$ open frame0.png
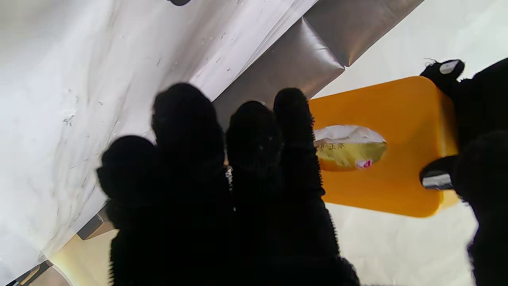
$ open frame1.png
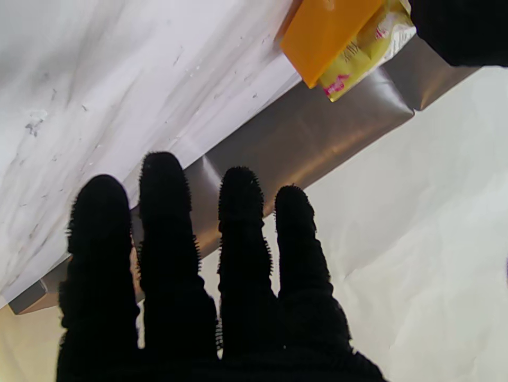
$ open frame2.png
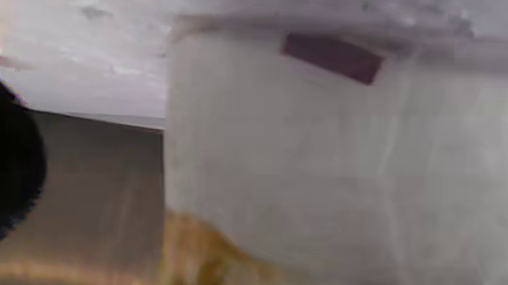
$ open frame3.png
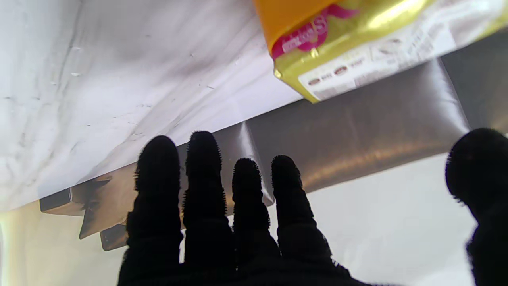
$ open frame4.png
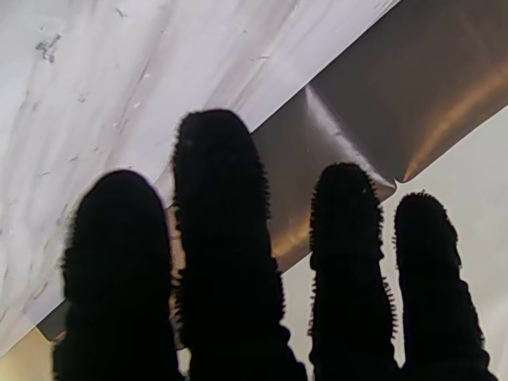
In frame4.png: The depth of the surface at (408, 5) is 55.0 centimeters.
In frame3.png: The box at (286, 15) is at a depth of 11.4 centimeters.
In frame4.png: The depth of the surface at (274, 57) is 42.7 centimeters.
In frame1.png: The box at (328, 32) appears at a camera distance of 27.5 centimeters.
